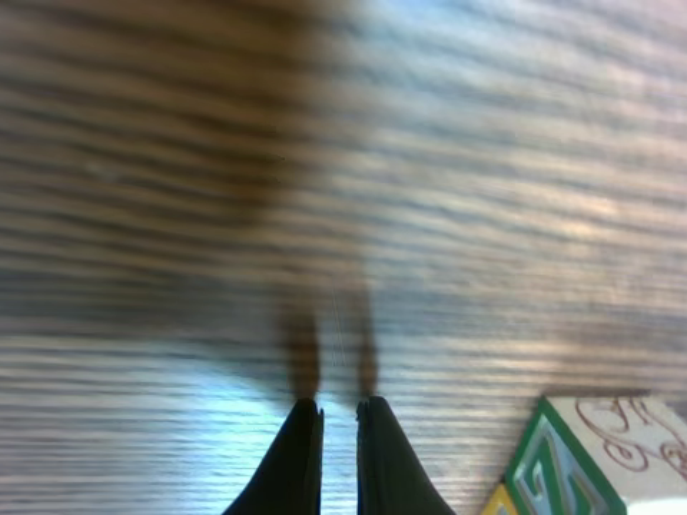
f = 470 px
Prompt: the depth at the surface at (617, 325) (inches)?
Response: About 4.0 inches.

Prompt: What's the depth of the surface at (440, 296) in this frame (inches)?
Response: About 3.5 inches.

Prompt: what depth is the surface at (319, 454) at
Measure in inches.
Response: About 3.1 inches.

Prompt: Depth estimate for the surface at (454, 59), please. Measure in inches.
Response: About 2.7 inches.

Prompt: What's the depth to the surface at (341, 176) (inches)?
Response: About 3.0 inches.

